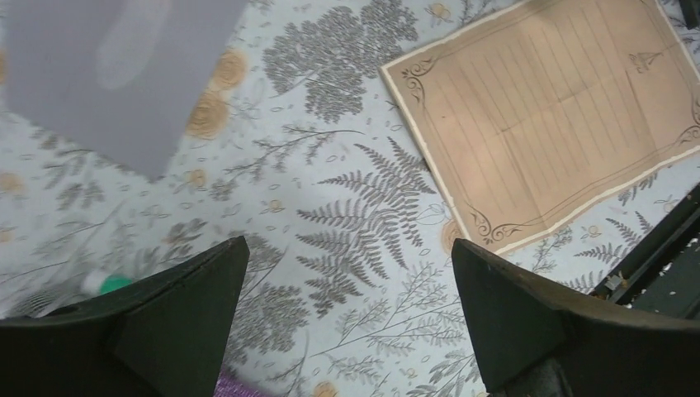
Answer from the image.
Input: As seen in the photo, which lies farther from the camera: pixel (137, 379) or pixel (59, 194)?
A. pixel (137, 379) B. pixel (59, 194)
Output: B.
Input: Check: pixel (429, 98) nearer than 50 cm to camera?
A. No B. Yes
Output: B.
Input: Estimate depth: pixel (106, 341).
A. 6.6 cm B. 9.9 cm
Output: A.
